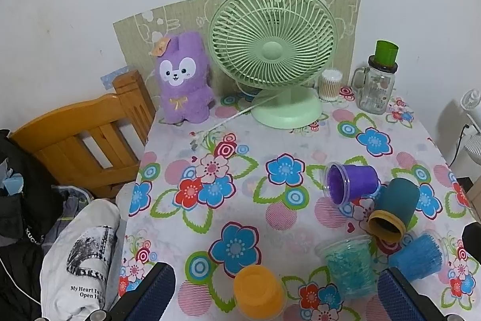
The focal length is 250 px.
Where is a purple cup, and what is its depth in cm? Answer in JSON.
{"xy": [346, 183], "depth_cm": 37.2}
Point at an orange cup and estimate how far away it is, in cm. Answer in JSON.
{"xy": [260, 296], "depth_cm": 27.4}
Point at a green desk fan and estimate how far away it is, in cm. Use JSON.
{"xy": [271, 34], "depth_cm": 32.0}
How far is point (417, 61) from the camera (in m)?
0.582
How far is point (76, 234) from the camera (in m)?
0.513
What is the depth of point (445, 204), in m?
0.420
